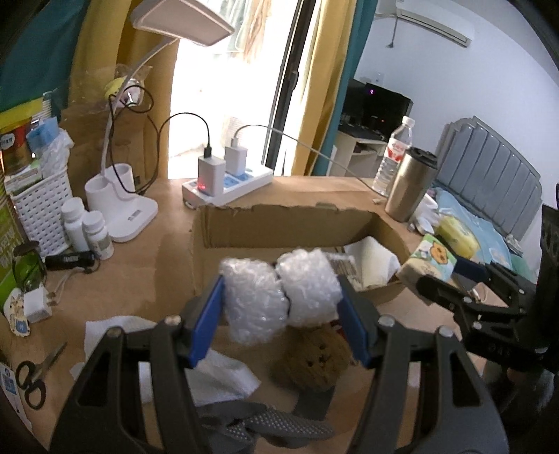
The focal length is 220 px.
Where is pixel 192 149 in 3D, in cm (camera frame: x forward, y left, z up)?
(196.6, 87.4, 78.0)

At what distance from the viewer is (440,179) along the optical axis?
5.381 feet

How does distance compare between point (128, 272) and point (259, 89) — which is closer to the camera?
point (128, 272)

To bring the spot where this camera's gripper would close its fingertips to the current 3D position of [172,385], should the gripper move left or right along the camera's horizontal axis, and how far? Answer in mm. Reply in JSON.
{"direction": "left", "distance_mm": 30}

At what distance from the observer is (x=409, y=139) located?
1.419 ft

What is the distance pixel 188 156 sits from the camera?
198.7 centimetres

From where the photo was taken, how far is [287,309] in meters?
0.104

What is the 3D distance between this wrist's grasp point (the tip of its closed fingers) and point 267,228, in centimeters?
14.8

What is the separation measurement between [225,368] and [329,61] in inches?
42.25

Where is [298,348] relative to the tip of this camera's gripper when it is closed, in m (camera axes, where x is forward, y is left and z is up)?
(0.042, -0.019, -0.077)

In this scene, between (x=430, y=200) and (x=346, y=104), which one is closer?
(x=430, y=200)

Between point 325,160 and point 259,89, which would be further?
point 259,89

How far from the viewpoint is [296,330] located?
21.1 cm

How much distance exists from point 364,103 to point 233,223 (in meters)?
1.865

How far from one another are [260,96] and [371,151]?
96.3 cm

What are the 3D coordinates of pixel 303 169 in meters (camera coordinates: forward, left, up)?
(1.089, -0.135, 0.293)

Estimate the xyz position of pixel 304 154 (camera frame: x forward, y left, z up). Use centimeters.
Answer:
(103.1, -13.5, 35.6)

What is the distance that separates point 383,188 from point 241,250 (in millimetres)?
418

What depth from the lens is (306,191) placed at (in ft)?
1.510

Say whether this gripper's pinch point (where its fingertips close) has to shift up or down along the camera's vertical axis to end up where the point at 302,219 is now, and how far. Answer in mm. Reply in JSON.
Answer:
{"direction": "up", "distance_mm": 43}

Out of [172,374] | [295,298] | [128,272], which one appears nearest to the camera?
[172,374]

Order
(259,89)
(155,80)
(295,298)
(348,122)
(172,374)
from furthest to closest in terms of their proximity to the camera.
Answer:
(348,122)
(259,89)
(155,80)
(295,298)
(172,374)

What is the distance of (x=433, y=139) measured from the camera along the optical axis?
154.3cm

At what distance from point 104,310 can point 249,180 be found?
1.074 ft

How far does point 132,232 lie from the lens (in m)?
0.250

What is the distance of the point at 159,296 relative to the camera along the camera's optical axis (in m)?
0.205

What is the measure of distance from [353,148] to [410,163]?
92.4 cm
